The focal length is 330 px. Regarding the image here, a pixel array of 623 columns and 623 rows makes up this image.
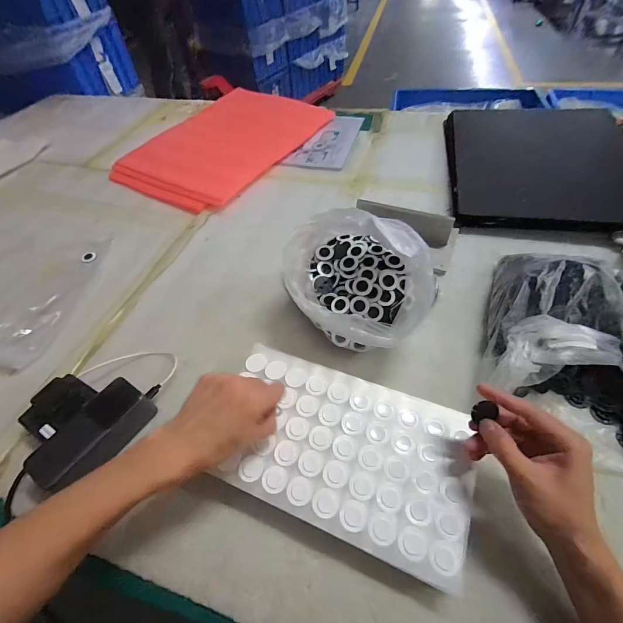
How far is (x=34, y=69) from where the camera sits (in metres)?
1.191

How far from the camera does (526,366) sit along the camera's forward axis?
0.368 m

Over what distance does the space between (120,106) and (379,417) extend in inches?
55.41

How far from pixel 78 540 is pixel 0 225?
31.02 inches

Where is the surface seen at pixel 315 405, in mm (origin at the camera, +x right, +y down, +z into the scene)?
(5, 113, 398)

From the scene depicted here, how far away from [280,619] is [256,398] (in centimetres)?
21.0

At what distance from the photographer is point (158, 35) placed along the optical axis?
6.760 ft

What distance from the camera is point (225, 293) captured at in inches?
22.36

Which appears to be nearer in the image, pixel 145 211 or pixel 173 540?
pixel 173 540

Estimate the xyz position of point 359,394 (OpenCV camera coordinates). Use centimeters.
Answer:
(5.8, 10.2, 40.3)

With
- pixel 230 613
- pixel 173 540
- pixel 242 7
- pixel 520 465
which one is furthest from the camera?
pixel 242 7

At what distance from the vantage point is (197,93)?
7.592 ft

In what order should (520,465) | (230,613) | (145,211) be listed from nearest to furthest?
1. (520,465)
2. (230,613)
3. (145,211)

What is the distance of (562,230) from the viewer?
2.063ft

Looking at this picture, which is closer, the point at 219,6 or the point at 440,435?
the point at 440,435

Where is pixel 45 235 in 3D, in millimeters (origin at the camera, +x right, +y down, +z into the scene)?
(-562, -162, 700)

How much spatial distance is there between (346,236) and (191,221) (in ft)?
1.194

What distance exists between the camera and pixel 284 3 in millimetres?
2155

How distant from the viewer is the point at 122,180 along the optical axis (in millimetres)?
817

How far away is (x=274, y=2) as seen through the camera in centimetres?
210.2

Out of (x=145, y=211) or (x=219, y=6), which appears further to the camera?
(x=219, y=6)

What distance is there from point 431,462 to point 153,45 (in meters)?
2.758

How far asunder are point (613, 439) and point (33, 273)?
3.074 feet
